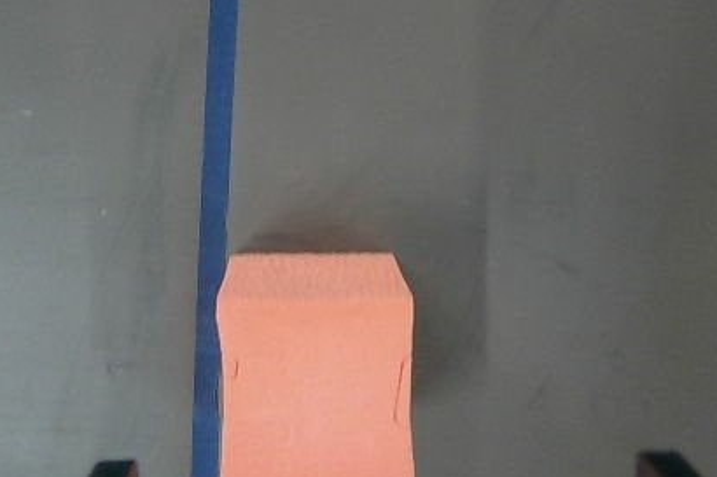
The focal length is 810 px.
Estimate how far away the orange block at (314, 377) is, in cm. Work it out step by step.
Real span ≈ 5.7 cm
Opposite edges: (223, 378), (410, 376)
Span in pixels = √((410 − 223)² + (378 − 376)²) = 187 px
Depth = focal length × real span / span in pixels = 810 × 5.7 / 187 = 24.7 cm
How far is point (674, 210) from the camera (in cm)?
29.5
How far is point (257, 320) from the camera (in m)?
0.24
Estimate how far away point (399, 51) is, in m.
0.29
